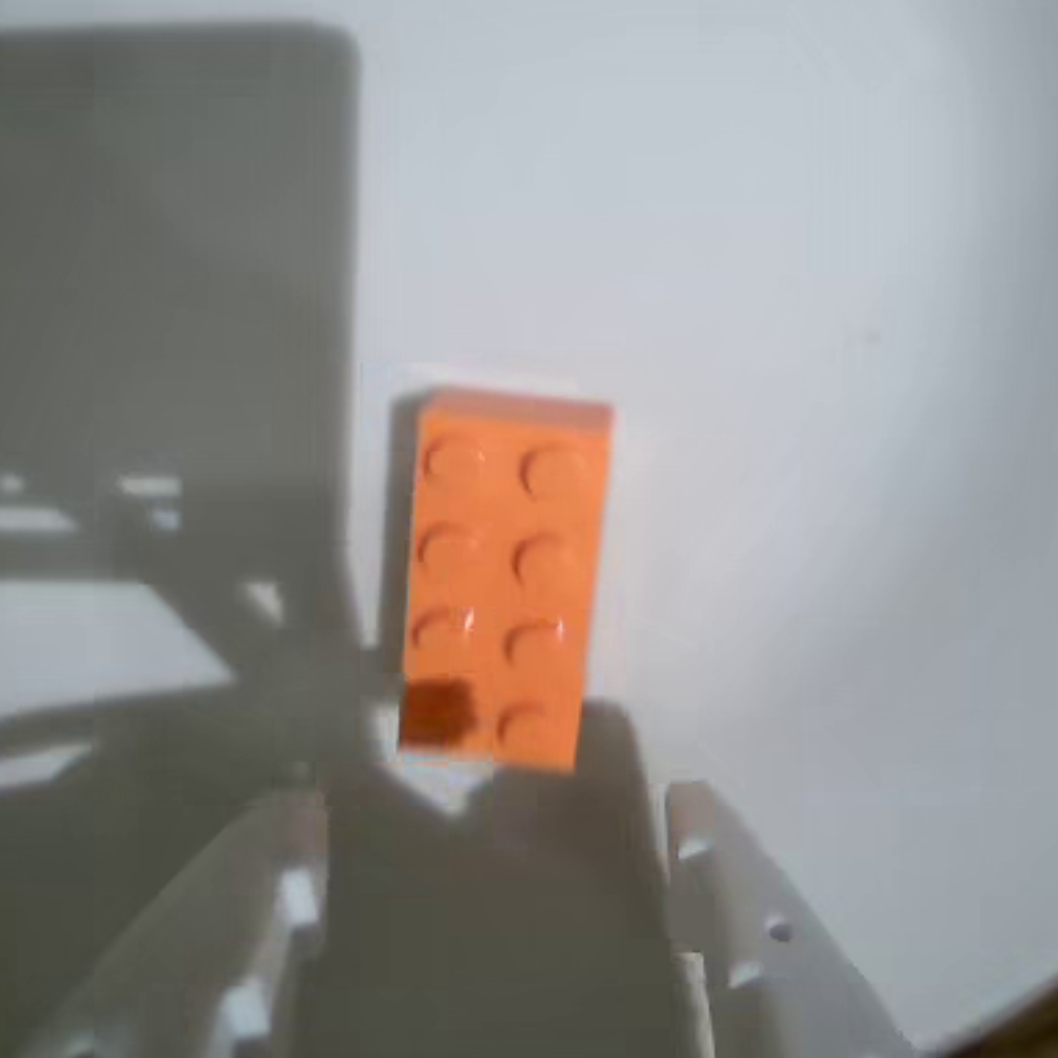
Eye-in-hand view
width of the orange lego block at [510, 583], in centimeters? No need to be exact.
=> 2
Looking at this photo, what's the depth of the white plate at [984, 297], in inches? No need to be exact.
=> 4
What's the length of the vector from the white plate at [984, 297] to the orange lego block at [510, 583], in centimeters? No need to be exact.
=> 6
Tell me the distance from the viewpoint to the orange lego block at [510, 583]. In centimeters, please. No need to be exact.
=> 10
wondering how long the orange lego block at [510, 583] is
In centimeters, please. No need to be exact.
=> 4
